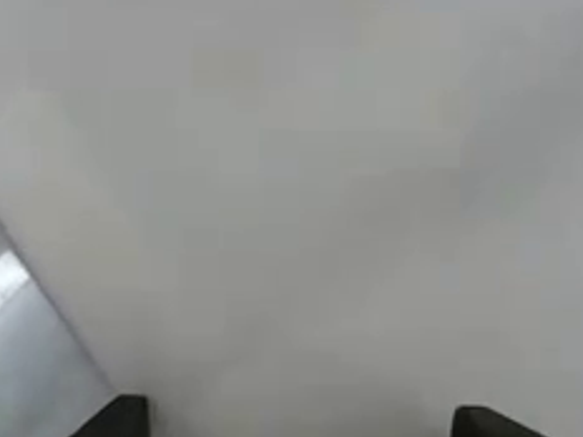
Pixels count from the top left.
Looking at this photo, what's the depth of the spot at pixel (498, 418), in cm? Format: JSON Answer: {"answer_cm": 10}
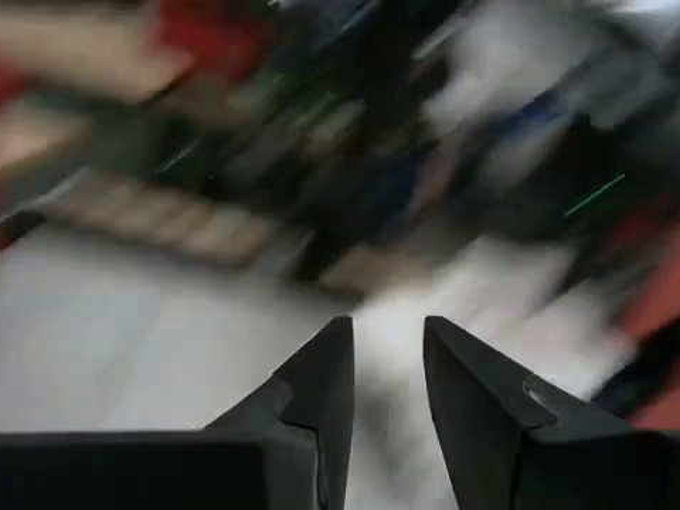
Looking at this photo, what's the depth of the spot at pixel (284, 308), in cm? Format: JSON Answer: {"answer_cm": 55}
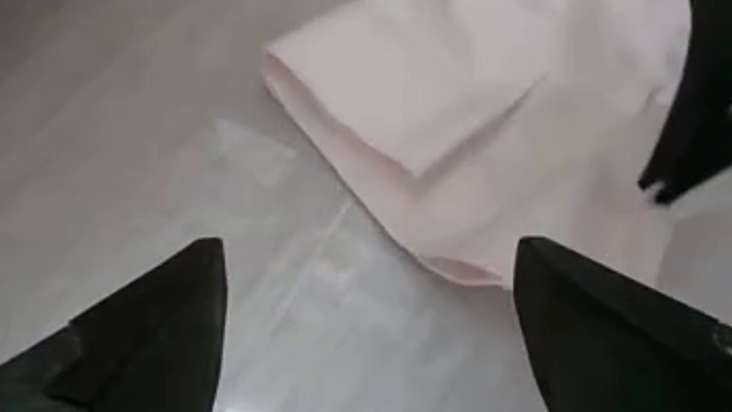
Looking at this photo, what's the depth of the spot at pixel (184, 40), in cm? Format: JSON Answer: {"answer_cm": 31}
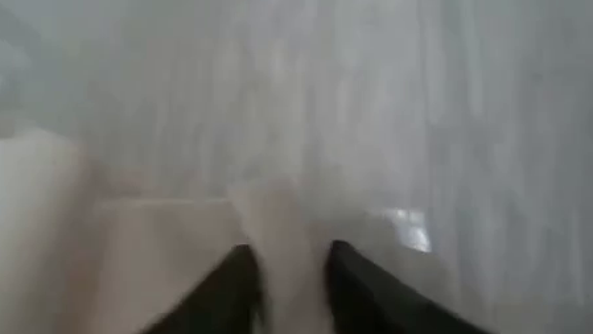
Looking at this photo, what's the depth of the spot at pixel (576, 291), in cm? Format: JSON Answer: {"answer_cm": 11}
